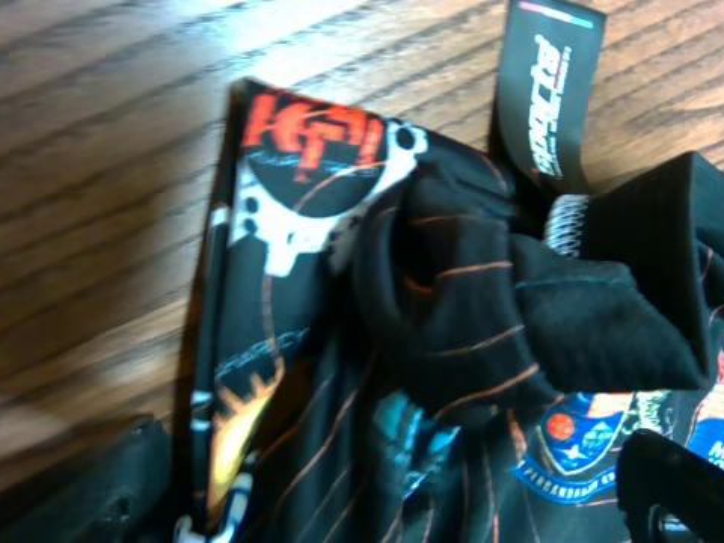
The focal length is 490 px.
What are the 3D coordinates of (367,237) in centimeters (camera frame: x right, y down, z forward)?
(0.1, -0.6, 9.0)

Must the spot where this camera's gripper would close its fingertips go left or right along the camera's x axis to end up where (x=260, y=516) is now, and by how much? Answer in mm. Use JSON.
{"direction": "left", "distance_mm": 25}

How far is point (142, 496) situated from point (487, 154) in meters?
0.099

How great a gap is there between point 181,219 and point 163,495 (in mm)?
54

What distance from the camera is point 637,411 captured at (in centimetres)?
11.1

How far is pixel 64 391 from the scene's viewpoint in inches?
3.62

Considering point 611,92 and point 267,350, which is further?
point 611,92

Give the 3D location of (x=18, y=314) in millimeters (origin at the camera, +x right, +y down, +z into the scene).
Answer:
(-57, 7, 85)

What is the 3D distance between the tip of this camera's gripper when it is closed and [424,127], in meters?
0.066

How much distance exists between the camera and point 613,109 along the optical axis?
0.125m

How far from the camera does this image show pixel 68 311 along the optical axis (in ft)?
0.290

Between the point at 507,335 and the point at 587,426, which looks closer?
the point at 507,335

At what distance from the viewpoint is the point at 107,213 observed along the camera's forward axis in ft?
0.283

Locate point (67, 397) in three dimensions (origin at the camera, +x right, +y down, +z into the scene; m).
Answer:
(-0.053, 0.023, 0.092)

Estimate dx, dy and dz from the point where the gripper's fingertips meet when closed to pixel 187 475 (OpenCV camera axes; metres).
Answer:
(-0.042, 0.009, 0.010)

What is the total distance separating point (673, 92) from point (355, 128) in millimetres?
103

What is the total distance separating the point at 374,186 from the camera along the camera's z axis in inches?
3.63

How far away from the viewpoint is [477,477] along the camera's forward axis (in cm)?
10.4

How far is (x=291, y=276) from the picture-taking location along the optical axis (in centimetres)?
9.0

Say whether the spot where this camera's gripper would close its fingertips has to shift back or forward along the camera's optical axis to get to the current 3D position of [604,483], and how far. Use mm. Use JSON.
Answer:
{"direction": "forward", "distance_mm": 18}

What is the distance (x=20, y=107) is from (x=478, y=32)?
85 mm

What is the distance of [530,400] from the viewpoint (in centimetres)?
8.3

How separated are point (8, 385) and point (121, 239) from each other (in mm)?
32

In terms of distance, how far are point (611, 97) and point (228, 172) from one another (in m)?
0.100
